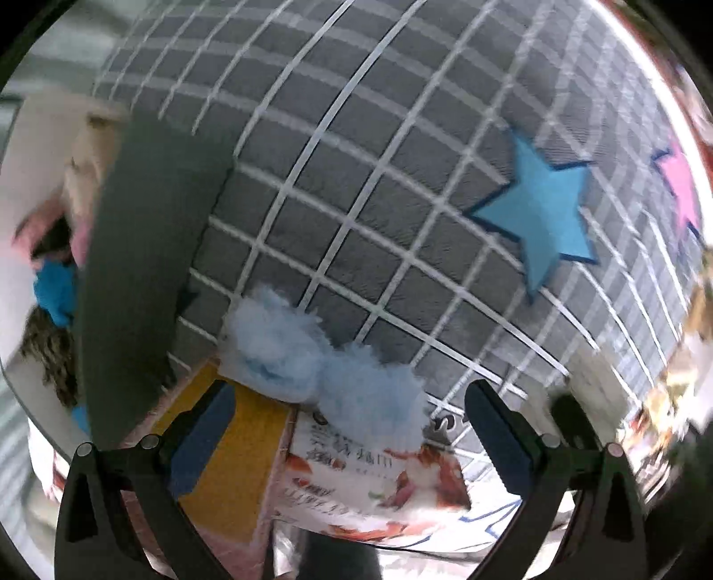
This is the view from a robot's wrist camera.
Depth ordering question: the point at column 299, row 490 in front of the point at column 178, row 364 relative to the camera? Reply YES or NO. YES
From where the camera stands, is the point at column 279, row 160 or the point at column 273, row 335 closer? the point at column 279, row 160
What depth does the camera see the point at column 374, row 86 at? 11.7 centimeters
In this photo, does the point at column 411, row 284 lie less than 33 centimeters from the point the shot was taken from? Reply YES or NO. YES
